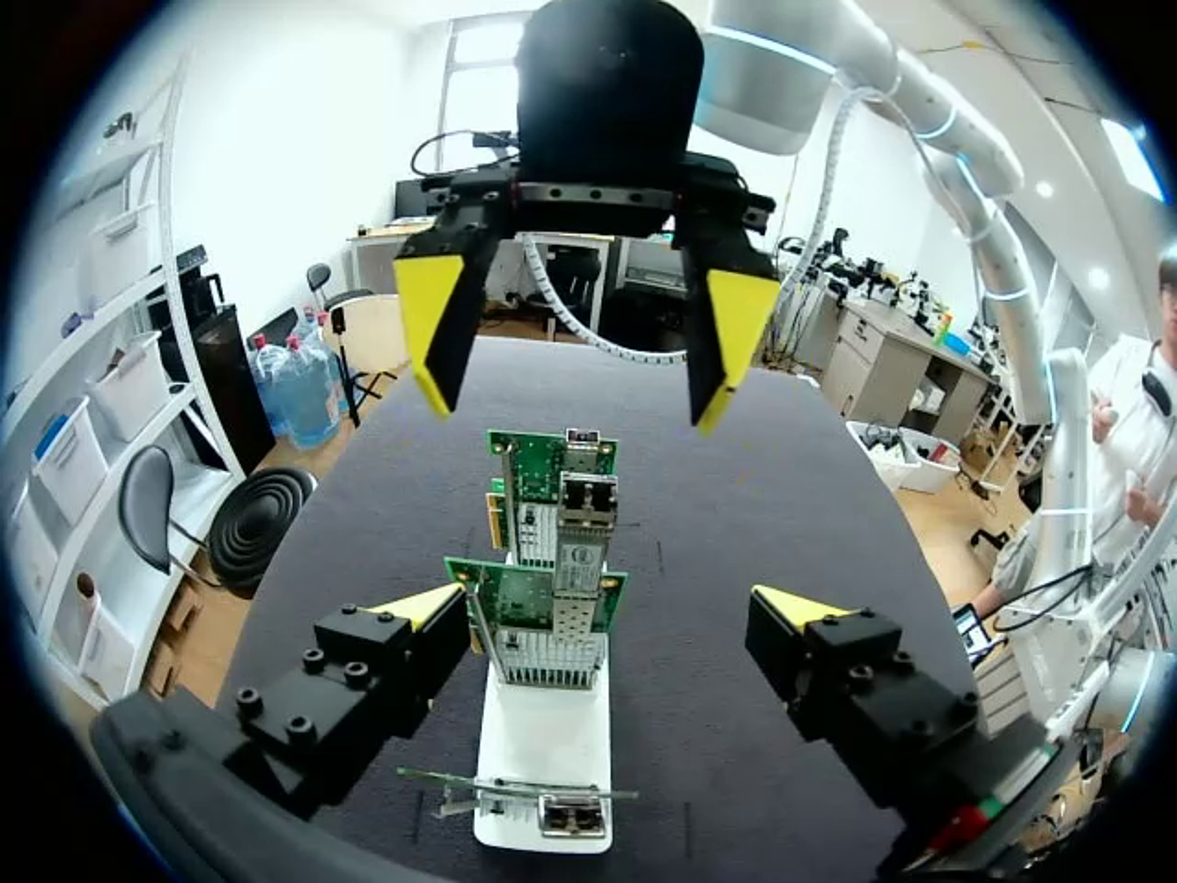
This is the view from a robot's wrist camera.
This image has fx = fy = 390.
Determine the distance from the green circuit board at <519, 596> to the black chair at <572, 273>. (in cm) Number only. 224.5
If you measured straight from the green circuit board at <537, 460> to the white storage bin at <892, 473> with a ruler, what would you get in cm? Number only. 194.6
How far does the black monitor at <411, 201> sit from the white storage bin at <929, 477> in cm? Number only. 393.8
